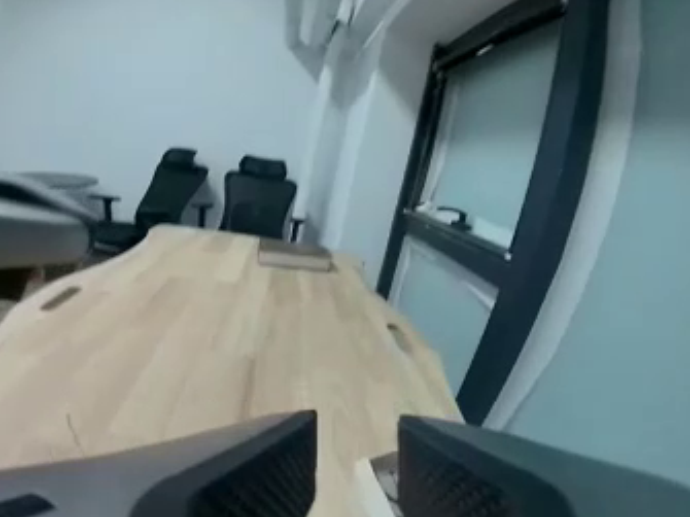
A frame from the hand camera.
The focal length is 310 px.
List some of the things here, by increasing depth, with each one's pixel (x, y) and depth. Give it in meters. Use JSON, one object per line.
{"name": "black office chair", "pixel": [178, 176], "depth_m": 2.020}
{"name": "black office chair", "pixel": [260, 196], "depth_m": 2.096}

